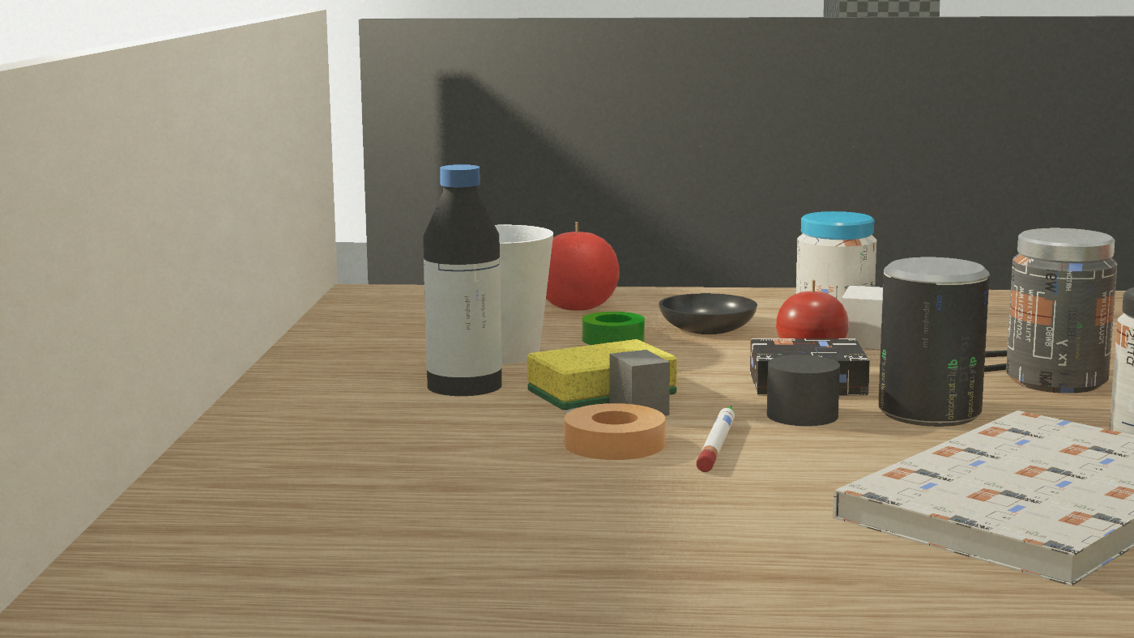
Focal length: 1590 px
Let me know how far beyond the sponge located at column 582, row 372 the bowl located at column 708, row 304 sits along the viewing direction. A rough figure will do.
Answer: 1 foot.
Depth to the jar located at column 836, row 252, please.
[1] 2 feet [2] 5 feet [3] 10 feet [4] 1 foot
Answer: [2] 5 feet
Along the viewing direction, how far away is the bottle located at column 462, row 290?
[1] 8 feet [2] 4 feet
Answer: [2] 4 feet
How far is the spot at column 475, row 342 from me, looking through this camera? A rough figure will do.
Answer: 4 feet.
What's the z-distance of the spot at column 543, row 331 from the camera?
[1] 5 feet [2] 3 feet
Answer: [1] 5 feet
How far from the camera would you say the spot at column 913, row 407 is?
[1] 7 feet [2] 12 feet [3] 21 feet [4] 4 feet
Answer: [4] 4 feet
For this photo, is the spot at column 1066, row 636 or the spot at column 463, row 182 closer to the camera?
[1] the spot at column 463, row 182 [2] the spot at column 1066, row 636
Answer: [2] the spot at column 1066, row 636
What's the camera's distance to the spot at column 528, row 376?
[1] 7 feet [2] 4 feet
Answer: [2] 4 feet
